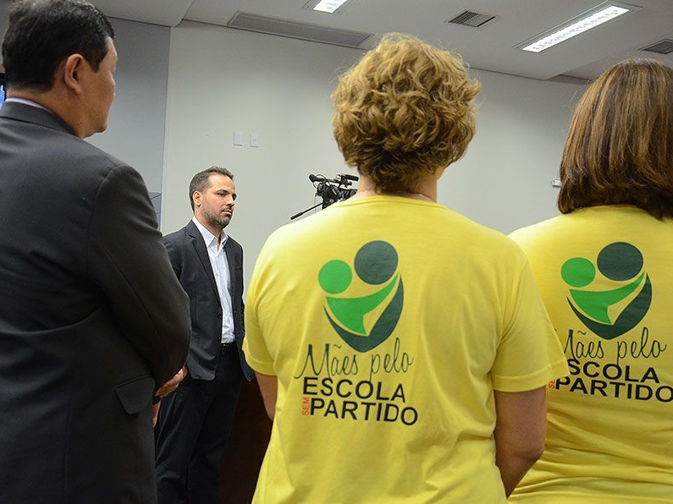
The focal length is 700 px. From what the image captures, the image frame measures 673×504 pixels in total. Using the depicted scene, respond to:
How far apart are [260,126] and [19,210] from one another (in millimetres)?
5335

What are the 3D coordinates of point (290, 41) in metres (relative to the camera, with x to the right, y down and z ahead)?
(-0.43, -1.97, 6.58)

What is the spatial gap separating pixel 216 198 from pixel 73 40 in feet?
8.21

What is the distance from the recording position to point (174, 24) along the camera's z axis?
19.7 ft

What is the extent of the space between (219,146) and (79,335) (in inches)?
204

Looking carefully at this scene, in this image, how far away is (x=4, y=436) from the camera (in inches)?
47.4

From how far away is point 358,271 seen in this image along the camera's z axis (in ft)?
3.40

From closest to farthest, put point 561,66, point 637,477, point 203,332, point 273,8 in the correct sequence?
point 637,477
point 203,332
point 273,8
point 561,66

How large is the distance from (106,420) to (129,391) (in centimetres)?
7

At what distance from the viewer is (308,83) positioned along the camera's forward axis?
668cm

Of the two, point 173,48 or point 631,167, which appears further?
point 173,48

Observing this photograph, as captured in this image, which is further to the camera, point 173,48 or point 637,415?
point 173,48

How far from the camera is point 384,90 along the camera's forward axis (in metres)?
1.08

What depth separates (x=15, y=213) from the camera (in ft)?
4.00

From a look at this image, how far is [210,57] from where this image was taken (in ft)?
20.6

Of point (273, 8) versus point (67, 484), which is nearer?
point (67, 484)

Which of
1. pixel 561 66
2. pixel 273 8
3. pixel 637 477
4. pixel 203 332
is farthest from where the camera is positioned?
pixel 561 66

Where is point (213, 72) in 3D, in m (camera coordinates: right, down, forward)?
(-1.09, -1.60, 6.28)

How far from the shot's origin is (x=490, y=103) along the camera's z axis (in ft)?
24.5

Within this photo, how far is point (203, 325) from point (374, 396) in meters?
2.51

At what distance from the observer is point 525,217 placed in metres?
7.67

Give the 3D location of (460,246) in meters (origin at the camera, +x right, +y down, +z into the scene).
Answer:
(0.18, -0.01, 1.02)

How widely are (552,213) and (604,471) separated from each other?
23.2 ft
